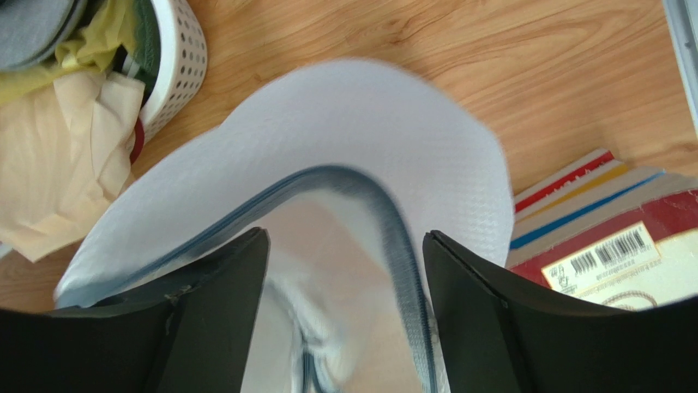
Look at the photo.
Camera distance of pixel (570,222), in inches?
Approx. 8.9 inches
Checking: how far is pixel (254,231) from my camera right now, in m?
Approx. 0.138 metres
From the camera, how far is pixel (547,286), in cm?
Approx. 21.9 centimetres
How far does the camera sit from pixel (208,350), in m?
Approx. 0.090 metres
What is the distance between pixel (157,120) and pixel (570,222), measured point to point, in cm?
Approx. 30.9 centimetres
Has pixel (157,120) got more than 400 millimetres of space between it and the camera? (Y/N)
N
